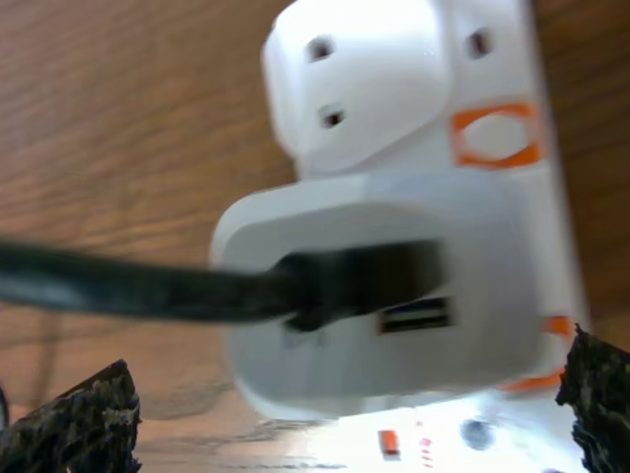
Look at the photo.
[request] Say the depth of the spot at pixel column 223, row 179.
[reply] From the look of it, the spot at pixel column 223, row 179 is 16 centimetres from the camera.
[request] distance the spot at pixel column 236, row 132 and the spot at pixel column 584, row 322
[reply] Straight-line distance, the spot at pixel column 236, row 132 to the spot at pixel column 584, row 322: 13 centimetres.
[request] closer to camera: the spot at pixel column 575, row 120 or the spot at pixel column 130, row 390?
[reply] In this photo, of the spot at pixel column 575, row 120 and the spot at pixel column 130, row 390, the one closer to the camera is the spot at pixel column 130, row 390.
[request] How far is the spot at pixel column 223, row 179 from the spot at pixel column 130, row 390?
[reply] Taking depth into account, the spot at pixel column 223, row 179 and the spot at pixel column 130, row 390 are 8 centimetres apart.
